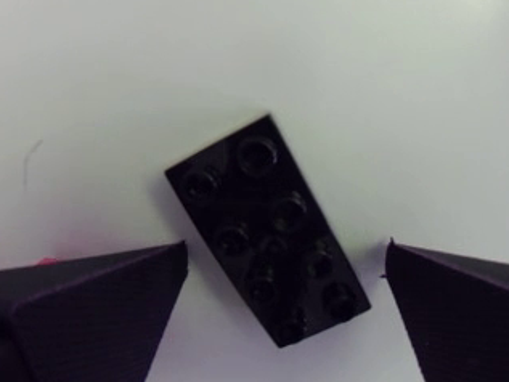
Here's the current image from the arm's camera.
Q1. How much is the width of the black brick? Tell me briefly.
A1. 3.5 centimetres

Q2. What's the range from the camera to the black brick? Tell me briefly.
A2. Depth: 10.7 centimetres.

